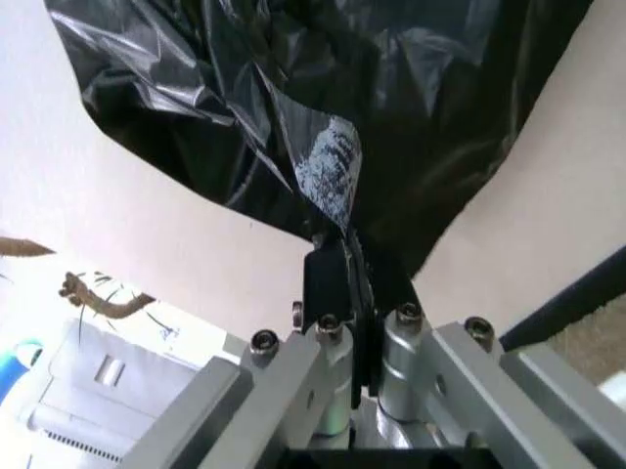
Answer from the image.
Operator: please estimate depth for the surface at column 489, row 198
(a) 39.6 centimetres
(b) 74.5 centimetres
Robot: a
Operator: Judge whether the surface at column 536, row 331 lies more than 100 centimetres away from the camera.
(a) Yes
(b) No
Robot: b
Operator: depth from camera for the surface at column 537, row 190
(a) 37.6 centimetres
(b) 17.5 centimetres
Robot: a
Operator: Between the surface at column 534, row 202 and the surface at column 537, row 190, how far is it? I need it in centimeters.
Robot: 1.5 centimetres
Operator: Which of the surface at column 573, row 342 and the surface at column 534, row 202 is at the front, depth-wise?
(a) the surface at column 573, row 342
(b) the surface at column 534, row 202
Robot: b
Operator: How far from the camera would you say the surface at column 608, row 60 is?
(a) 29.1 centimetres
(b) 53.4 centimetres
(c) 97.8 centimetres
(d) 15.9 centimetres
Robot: a
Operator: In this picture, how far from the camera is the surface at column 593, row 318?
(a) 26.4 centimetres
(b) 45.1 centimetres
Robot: b
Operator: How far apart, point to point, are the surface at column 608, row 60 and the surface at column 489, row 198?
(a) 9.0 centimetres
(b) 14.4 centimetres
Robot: b
